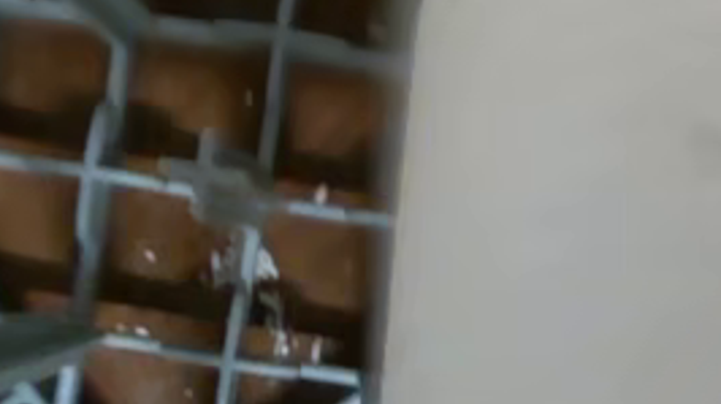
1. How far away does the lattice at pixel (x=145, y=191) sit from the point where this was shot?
Approximately 21.9 cm
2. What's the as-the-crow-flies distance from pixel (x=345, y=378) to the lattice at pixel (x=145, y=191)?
Approximately 6.8 cm
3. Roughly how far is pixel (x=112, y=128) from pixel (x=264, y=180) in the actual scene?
Approximately 3.8 cm
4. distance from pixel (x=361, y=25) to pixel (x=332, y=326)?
Approximately 7.5 cm
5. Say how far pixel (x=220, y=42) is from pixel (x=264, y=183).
Approximately 3.6 cm
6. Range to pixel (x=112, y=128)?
Approximately 21.2 cm
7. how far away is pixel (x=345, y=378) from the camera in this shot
Approximately 20.6 cm
